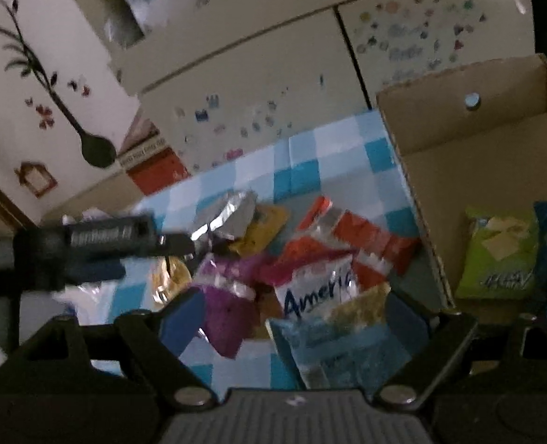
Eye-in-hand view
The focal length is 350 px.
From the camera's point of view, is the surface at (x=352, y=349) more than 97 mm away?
Yes
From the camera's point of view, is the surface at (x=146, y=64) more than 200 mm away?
Yes
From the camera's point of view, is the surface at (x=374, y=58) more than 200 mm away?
Yes
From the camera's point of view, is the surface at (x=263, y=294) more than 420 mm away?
No
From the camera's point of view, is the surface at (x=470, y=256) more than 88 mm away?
Yes
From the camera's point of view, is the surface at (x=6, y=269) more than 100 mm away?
Yes
